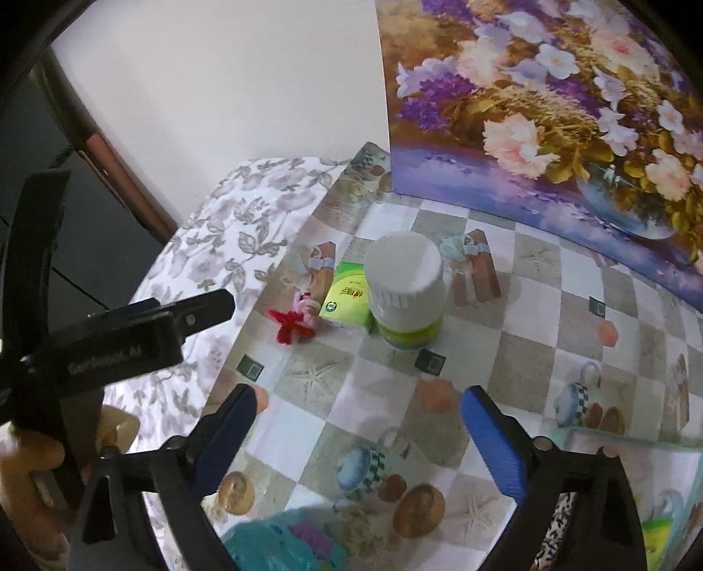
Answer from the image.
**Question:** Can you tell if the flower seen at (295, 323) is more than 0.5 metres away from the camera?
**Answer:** No.

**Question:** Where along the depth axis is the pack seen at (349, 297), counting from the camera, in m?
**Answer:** 0.253

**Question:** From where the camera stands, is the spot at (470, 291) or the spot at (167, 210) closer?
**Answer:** spot at (470, 291)

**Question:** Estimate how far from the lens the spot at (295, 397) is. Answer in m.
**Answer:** 0.244

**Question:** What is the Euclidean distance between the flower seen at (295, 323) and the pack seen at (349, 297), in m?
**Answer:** 0.059

